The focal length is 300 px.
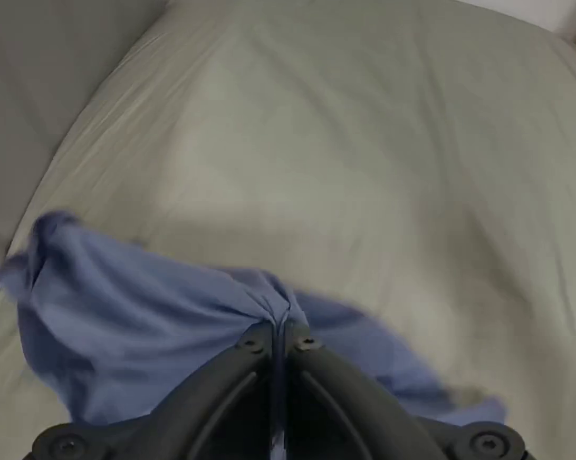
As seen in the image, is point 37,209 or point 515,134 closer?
point 37,209

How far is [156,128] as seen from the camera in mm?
366

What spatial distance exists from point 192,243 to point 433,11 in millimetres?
792

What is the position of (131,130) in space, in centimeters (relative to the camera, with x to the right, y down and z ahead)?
(-21.9, -13.6, 36.7)

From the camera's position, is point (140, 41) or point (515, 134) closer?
point (515, 134)

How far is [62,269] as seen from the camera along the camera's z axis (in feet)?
0.798

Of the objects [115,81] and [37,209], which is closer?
[37,209]

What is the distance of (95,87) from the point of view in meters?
0.430

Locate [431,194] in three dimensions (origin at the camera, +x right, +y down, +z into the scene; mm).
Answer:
(160, -37, 310)

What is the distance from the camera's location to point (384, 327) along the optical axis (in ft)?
0.803

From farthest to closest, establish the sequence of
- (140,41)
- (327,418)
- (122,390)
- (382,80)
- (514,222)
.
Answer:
(140,41)
(382,80)
(514,222)
(122,390)
(327,418)

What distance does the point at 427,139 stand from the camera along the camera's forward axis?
34.9 centimetres

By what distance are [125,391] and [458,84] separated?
60.4cm

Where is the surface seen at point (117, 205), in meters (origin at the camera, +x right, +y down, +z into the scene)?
(-0.196, -0.026, 0.309)

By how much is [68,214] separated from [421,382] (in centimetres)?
41.6

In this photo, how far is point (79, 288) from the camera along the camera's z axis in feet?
0.770

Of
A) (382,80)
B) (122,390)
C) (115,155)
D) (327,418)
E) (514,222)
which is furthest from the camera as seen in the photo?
(382,80)

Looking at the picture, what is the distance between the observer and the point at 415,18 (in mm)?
535

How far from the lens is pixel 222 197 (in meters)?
0.311

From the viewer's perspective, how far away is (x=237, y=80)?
1.342 ft

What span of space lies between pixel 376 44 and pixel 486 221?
0.375 meters

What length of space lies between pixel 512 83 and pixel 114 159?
2.289 ft

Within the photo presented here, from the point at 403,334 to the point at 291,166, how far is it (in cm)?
20.9
